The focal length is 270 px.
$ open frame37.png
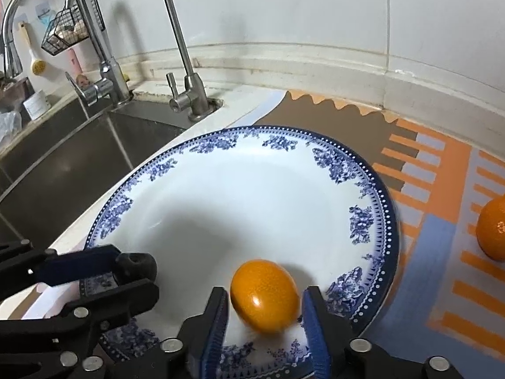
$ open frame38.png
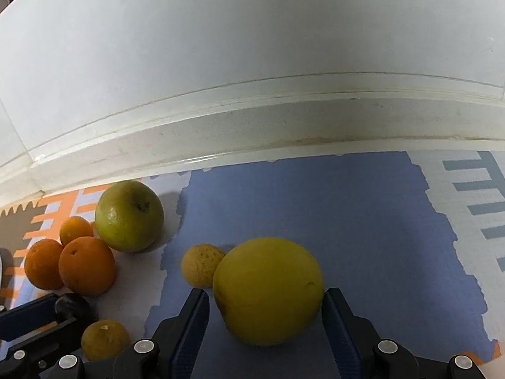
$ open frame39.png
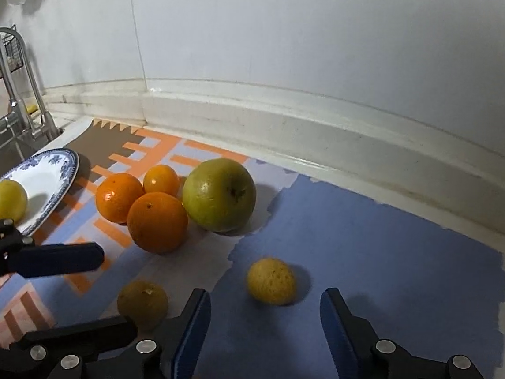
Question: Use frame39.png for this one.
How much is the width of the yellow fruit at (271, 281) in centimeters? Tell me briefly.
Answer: About 2.7 cm.

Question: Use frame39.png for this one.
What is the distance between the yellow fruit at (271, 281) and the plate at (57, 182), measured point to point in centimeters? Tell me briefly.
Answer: About 26.1 cm, straight-line.

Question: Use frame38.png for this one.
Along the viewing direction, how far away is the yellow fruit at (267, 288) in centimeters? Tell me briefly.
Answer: Maybe 10.1 cm.

